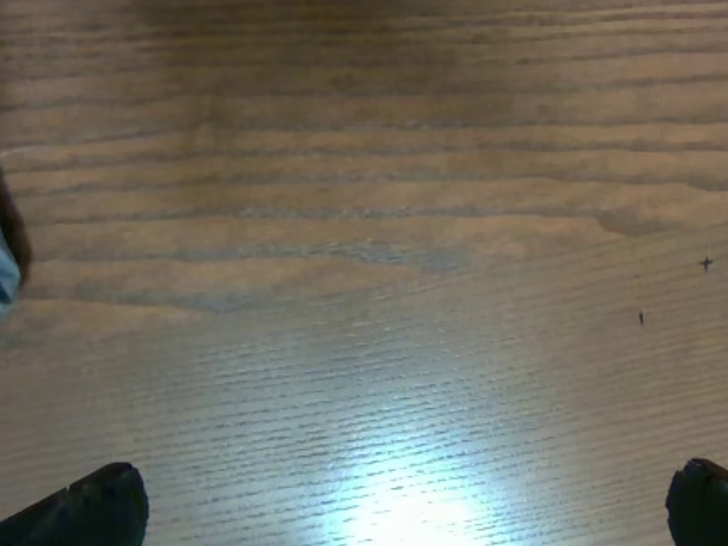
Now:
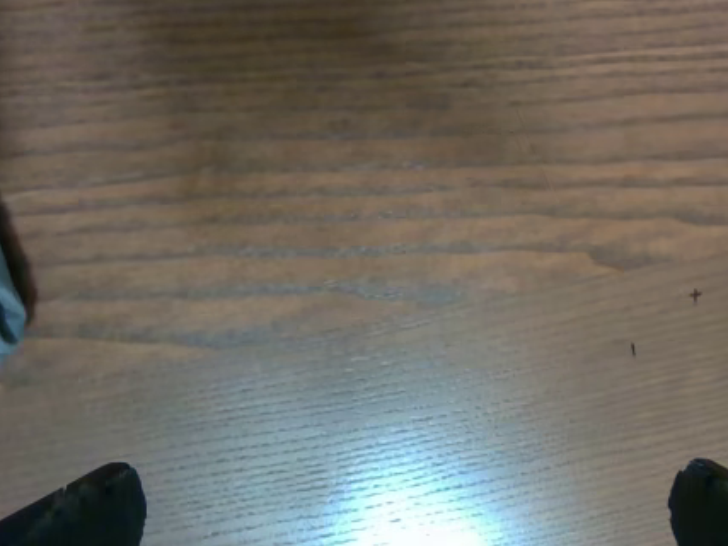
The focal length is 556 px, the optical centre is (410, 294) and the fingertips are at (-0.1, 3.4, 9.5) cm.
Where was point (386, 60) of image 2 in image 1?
[392, 14]
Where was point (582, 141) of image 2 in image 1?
[593, 102]
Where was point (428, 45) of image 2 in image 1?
out of view
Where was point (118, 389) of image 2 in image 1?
[116, 352]
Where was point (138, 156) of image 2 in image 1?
[134, 111]
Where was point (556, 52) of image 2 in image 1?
[569, 7]
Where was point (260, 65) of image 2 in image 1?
[260, 17]
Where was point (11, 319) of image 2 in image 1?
[4, 279]
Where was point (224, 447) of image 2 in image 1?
[224, 413]
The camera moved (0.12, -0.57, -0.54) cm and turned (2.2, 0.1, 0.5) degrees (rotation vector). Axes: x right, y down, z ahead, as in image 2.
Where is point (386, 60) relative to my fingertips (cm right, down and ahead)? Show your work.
In image 1: (392, 14)
Lens distortion: small
Corrected for the turn = (392, 14) rotated by (-2.2, -0.1, -0.5) degrees = (389, 40)
Shift in y = 40 - 60 = -20 px
Pixels from centre = 40 - 294 = -254 px
Depth = (focal length * move down - pixels from centre * move ahead) / shift = (556 * (-0.57) - (-254) * (-0.54)) / (-20) = (-316.92 - 137.16) / (-20) = -454.08 / (-20) = 22.7 cm
Right of the camera = (x - centre x) * depth / focal length = (386 - 410) * 22.7 / 556 = -1.0 cm
Down from the camera = (y - centre y) * depth / focal length = (60 - 294) * 22.7 / 556 = -9.6 cm
Offset = (right, down, depth) - fingertips = (-1.0, -9.6, 22.7) - (-0.1, 3.4, 9.5) = (-0.9, -13.0, 13.2) cm
Would closing now pinch that exact spot? no
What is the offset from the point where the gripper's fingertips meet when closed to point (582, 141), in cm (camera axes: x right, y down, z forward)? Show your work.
In image 1: (593, 102)
Lens distortion: small
Corrected for the turn = (593, 102) rotated by (-2.2, -0.1, -0.5) degrees = (588, 124)
Shift in y = 124 - 141 = -17 px
Pixels from centre = 124 - 294 = -170 px
Depth = (focal length * move down - pixels from centre * move ahead) / shift = (556 * (-0.57) - (-170) * (-0.54)) / (-17) = (-316.92 - 91.8) / (-17) = -408.72 / (-17) = 24.0 cm
Right of the camera = (x - centre x) * depth / focal length = (582 - 410) * 24.0 / 556 = 7.4 cm
Down from the camera = (y - centre y) * depth / focal length = (141 - 294) * 24.0 / 556 = -6.6 cm
Offset = (right, down, depth) - fingertips = (7.4, -6.6, 24.0) - (-0.1, 3.4, 9.5) = (7.5, -10.0, 14.5) cm
Would closing now pinch that exact spot? no
